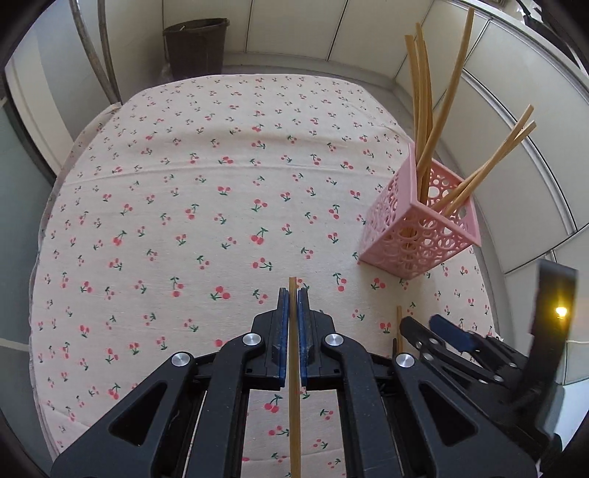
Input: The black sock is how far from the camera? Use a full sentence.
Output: I don't see a black sock.
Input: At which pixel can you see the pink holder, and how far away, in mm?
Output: <420, 224>, 151mm
